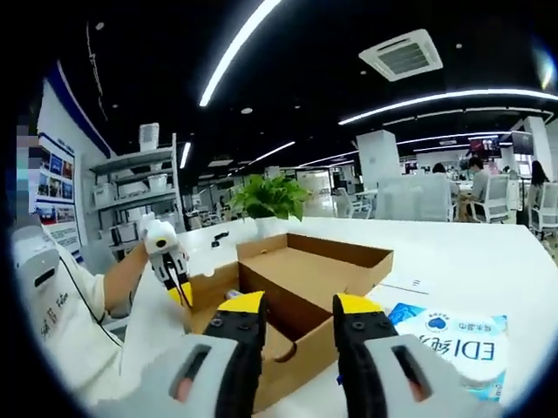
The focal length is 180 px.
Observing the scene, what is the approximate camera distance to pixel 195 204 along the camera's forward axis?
16.248 ft

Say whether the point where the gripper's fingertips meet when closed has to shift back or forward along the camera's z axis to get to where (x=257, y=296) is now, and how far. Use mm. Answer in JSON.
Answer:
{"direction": "back", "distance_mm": 30}

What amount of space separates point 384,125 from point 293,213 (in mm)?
5175

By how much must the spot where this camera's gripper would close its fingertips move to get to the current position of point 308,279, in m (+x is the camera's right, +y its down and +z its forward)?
(0.013, 0.056, 0.164)

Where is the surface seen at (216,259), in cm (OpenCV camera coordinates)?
(-32.1, 19.2, 70.3)

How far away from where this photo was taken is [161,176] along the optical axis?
6.800 feet

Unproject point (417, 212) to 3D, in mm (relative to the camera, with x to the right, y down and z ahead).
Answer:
(677, -1, 849)

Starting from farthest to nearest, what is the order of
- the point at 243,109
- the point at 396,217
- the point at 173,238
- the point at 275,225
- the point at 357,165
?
1. the point at 357,165
2. the point at 243,109
3. the point at 396,217
4. the point at 275,225
5. the point at 173,238

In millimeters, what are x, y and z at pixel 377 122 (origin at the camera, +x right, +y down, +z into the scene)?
(2355, -2548, 4318)

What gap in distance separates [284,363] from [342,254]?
0.256 meters

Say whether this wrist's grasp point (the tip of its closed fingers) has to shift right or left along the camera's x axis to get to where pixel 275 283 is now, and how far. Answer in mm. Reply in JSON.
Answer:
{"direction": "left", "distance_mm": 42}

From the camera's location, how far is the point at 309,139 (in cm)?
517.4

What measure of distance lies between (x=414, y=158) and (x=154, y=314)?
6.301 meters

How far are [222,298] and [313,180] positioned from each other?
5174 millimetres

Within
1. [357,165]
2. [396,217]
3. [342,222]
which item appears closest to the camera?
[396,217]

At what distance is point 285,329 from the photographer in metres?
0.275

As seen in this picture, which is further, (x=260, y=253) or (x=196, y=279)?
(x=260, y=253)

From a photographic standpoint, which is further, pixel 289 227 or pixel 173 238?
pixel 289 227

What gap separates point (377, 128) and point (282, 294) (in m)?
5.733

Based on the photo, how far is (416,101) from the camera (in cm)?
257.6

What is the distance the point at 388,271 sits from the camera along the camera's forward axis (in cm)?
26.5

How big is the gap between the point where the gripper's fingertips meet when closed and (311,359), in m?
0.113

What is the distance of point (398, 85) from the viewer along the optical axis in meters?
2.284

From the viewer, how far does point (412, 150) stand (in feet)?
15.333

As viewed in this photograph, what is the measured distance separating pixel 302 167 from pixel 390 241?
5037mm

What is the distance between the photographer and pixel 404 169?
4.916 meters
